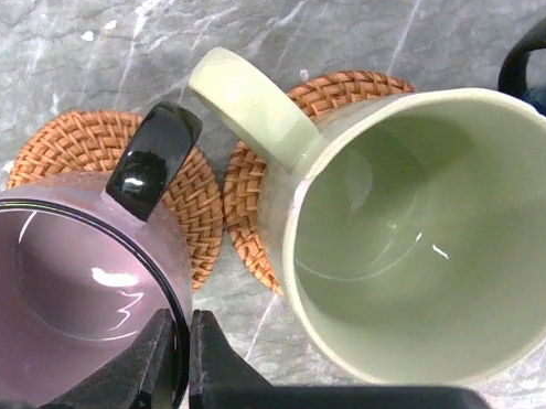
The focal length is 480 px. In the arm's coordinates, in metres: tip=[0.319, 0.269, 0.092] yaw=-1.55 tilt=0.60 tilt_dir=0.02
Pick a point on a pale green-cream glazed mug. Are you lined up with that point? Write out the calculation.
Pale green-cream glazed mug: pixel (434, 227)
Spot straight below the gripper: (193, 255)
Offset right in the picture ~ 0.102 m
Offset up in the picture ~ 0.016 m
Picture right, in the arm's axes = (cos(yaw), sin(yaw)) = (cos(-1.55), sin(-1.55)) = (0.021, -1.000)
Picture up, in the arm's axes = (-sin(yaw), cos(yaw)) = (1.000, 0.021)
Move = offset right * picture right + offset up * picture up = 0.102 * (0.021, -1.000) + 0.016 * (1.000, 0.021) = (0.018, -0.102) m
New position = tip + move = (0.319, 0.269) + (0.018, -0.102) = (0.337, 0.167) m
Length of the move = sqrt(0.018**2 + (-0.102)**2) = 0.104 m
Lined up (within 0.02 m)? 0.104 >= 0.02, so no
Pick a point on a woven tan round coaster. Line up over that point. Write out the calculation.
Woven tan round coaster: pixel (81, 146)
Spot straight below the gripper: (193, 255)
Offset right in the picture ~ -0.049 m
Offset up in the picture ~ 0.050 m
Picture right, in the arm's axes = (cos(yaw), sin(yaw)) = (cos(-1.55), sin(-1.55)) = (0.021, -1.000)
Picture up, in the arm's axes = (-sin(yaw), cos(yaw)) = (1.000, 0.021)
Move = offset right * picture right + offset up * picture up = -0.049 * (0.021, -1.000) + 0.050 * (1.000, 0.021) = (0.049, 0.050) m
New position = tip + move = (0.319, 0.269) + (0.049, 0.050) = (0.368, 0.319) m
Length of the move = sqrt(0.049**2 + 0.050**2) = 0.070 m
Lined up to begin with (within 0.02 m)? 0.070 >= 0.02, so no
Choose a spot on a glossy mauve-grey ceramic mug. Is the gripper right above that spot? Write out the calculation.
Glossy mauve-grey ceramic mug: pixel (19, 299)
Spot straight below the gripper: (193, 255)
Offset right in the picture ~ -0.070 m
Offset up in the picture ~ -0.010 m
Picture right, in the arm's axes = (cos(yaw), sin(yaw)) = (cos(-1.55), sin(-1.55)) = (0.021, -1.000)
Picture up, in the arm's axes = (-sin(yaw), cos(yaw)) = (1.000, 0.021)
Move = offset right * picture right + offset up * picture up = -0.070 * (0.021, -1.000) + (-0.010) * (1.000, 0.021) = (-0.011, 0.070) m
New position = tip + move = (0.319, 0.269) + (-0.011, 0.070) = (0.308, 0.339) m
Length of the move = sqrt((-0.011)**2 + 0.070**2) = 0.071 m
Lined up (within 0.02 m)? 0.071 >= 0.02, so no
